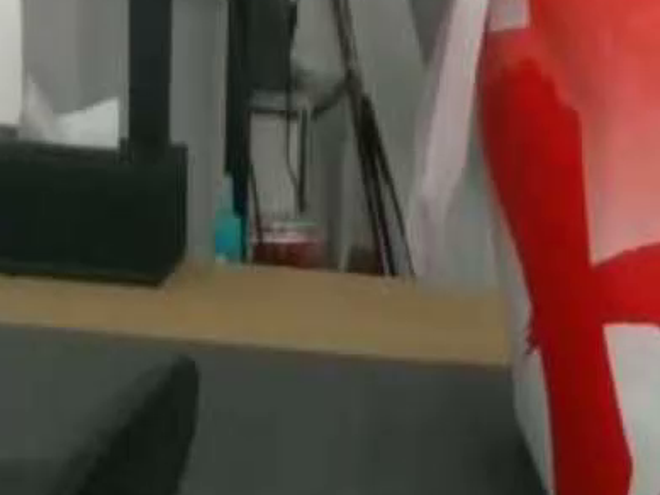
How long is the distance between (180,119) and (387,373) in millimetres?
714

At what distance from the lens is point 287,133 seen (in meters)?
2.244

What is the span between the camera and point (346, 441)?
1.837 ft

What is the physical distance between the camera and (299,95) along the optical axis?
2.302 meters

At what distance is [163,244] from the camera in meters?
0.862

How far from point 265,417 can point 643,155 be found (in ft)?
1.108

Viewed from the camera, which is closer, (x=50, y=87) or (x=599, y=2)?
(x=599, y=2)

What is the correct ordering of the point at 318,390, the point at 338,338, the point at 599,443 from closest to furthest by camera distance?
the point at 599,443 → the point at 318,390 → the point at 338,338

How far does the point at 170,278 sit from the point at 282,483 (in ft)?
1.341

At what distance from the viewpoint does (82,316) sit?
0.763 metres

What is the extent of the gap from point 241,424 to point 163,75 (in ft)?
1.744

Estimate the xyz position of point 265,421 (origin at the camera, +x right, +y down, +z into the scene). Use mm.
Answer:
(-42, 90, 583)

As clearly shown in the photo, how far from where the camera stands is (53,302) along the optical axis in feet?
2.585

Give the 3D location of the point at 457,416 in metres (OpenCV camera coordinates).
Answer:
(0.095, 0.094, 0.609)

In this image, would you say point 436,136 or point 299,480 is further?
point 299,480

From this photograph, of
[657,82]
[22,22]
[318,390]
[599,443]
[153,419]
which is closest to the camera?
[153,419]

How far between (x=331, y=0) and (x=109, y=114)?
7.232ft

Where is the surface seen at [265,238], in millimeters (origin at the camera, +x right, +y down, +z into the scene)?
(-115, -11, 1626)

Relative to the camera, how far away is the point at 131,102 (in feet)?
3.425

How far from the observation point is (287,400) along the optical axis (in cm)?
61.5

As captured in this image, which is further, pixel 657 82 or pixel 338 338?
pixel 338 338

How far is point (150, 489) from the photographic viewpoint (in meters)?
0.109

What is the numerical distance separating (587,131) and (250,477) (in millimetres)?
271
